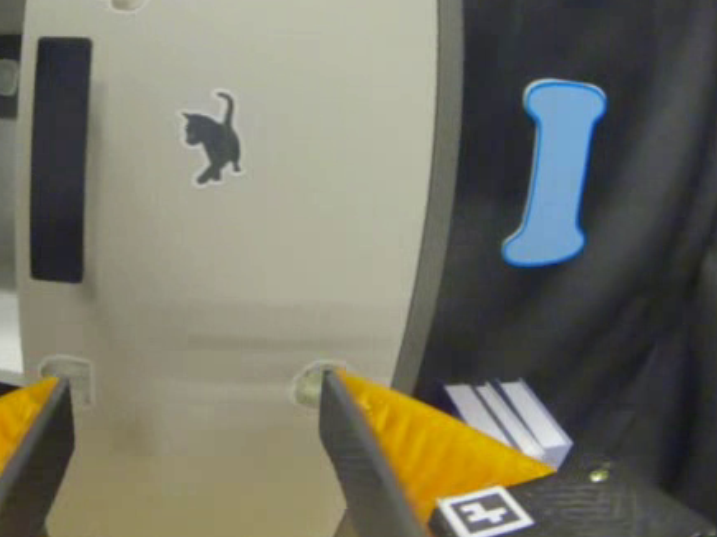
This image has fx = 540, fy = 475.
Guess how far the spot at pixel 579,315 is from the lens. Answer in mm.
912
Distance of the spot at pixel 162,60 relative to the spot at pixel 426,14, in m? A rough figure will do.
0.17
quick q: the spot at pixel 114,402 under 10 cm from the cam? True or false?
false
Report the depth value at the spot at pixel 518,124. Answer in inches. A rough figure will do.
30
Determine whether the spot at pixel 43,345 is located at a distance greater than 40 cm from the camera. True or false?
false
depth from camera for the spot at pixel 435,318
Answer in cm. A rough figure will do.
89
